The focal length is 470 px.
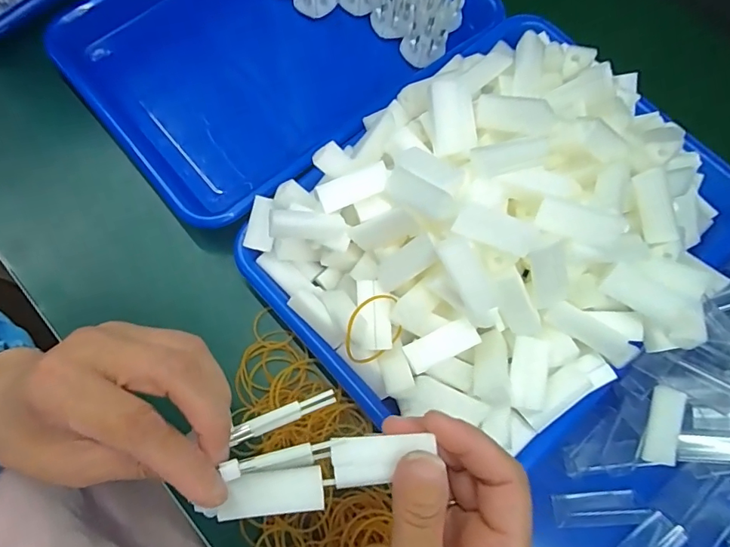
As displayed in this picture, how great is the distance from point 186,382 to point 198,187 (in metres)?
0.225

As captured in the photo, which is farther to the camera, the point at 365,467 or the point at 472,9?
the point at 472,9

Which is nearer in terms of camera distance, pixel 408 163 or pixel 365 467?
pixel 365 467

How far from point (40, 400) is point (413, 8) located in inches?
15.95

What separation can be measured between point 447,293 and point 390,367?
61 millimetres

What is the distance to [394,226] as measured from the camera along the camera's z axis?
0.295 metres

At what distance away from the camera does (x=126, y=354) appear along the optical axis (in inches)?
7.37

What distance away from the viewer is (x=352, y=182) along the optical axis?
0.968 ft

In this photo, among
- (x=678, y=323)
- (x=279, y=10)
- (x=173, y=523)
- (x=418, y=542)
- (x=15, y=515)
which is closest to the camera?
(x=418, y=542)

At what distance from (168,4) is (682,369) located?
506 millimetres

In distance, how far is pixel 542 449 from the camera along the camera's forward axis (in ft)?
1.006

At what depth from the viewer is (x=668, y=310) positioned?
0.951ft

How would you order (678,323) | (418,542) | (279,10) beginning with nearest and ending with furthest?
(418,542), (678,323), (279,10)

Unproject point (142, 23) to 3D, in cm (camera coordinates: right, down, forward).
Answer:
(-20.3, -22.7, 41.3)

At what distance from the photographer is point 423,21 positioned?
41.2 cm

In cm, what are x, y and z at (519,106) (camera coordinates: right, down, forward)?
(9.3, -10.2, 29.6)

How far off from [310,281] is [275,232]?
0.062 m

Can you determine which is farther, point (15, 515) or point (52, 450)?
point (15, 515)

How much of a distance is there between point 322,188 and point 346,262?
0.061 m

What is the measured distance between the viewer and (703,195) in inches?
15.05

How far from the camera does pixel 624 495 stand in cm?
31.7

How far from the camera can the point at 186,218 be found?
339mm

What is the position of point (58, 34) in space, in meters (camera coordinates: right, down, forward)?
(-0.258, -0.201, 0.377)
